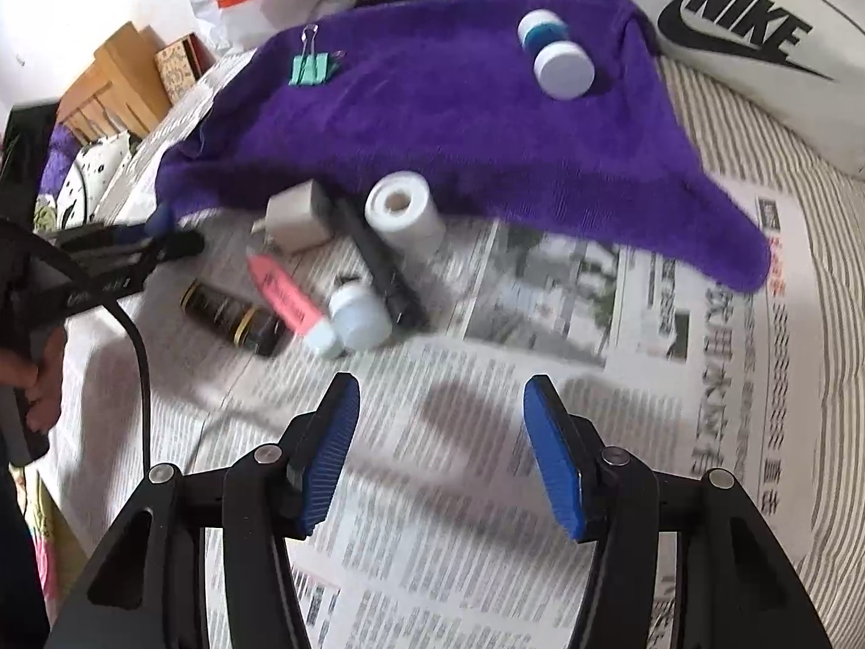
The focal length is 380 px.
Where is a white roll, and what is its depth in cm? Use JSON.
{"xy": [402, 213], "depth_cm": 15.6}
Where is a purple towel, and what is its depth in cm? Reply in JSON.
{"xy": [435, 92], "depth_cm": 23.4}
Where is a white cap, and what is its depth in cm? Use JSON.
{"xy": [564, 70], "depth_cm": 19.1}
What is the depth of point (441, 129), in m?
0.21
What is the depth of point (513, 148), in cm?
19.6
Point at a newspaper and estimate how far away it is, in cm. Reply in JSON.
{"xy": [439, 555], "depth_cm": 11.3}
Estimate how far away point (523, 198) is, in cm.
16.2
